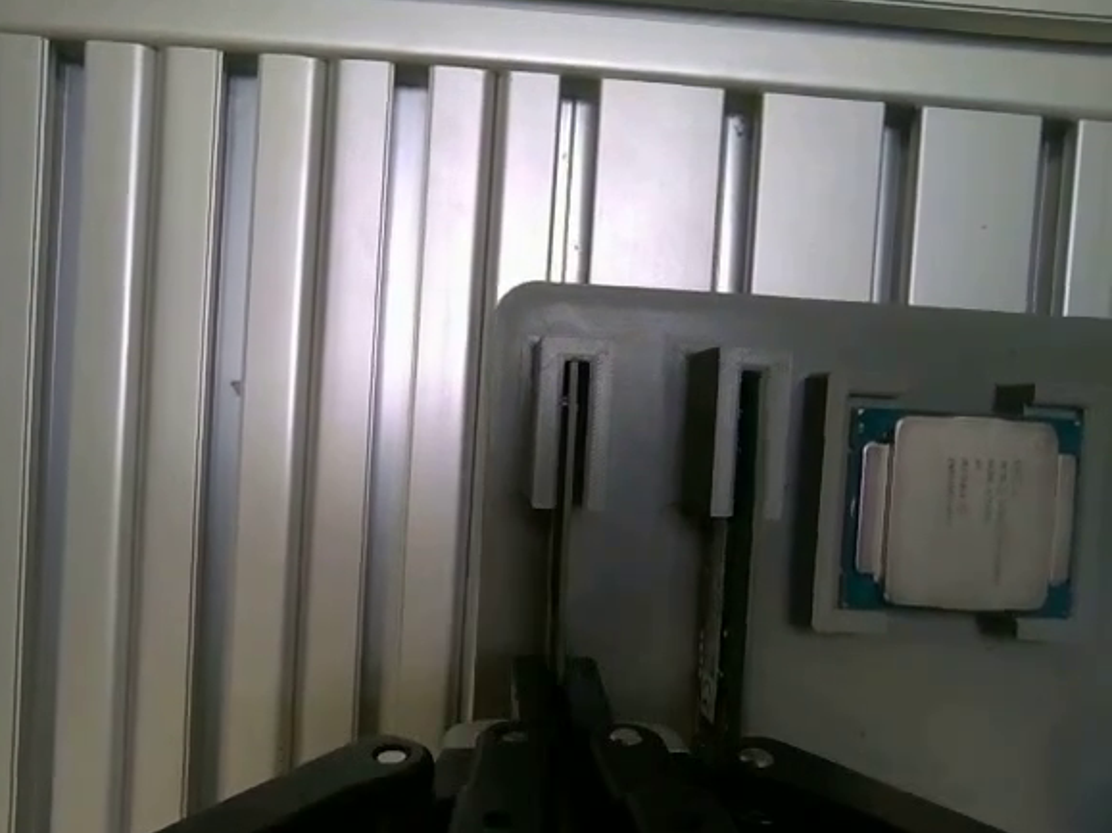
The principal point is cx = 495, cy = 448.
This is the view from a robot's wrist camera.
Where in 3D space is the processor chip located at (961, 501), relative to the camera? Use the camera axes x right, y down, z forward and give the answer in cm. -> 10.1, 1.2, 16.3
